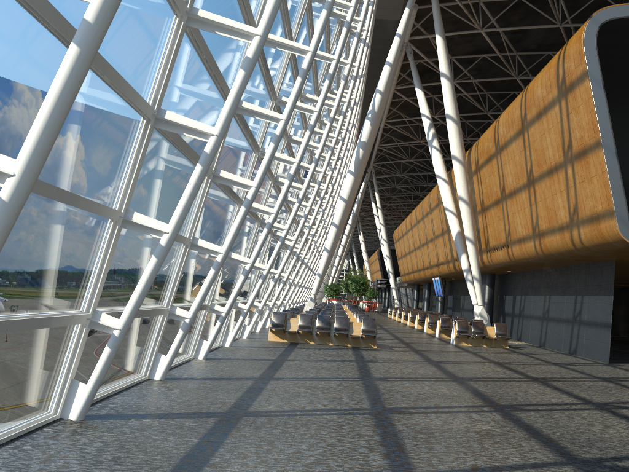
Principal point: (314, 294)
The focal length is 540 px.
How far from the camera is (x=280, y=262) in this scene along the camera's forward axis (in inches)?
835

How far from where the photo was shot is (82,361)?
6038 mm

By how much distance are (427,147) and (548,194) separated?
4313cm

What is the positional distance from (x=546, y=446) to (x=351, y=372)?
511 cm

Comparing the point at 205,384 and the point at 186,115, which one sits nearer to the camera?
the point at 186,115

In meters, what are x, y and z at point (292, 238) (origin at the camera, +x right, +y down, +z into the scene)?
(-0.68, -1.72, 16.46)

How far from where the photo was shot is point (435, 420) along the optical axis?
22.2 feet

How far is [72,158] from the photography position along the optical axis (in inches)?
180

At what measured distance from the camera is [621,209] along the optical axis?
1226 centimetres

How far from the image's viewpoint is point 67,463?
434 cm

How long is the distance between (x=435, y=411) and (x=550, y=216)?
1058 cm

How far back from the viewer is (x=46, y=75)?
389 cm

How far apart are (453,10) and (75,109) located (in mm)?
29721

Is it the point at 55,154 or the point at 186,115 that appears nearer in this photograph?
the point at 55,154

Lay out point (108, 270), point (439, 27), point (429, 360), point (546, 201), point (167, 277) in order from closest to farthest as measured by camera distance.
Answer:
point (108, 270) < point (167, 277) < point (429, 360) < point (546, 201) < point (439, 27)

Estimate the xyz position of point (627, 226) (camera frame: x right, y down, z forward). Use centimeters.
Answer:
(708, -155, 1225)

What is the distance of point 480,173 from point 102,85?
62.7 feet

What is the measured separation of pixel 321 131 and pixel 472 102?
93.3 feet

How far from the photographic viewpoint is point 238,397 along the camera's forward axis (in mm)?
7397

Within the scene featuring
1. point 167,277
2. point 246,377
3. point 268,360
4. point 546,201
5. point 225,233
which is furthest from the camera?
point 546,201

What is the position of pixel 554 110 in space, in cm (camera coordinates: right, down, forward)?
(630, -483, 1418)

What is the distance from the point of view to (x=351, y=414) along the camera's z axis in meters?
6.81

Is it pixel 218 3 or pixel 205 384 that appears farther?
pixel 205 384
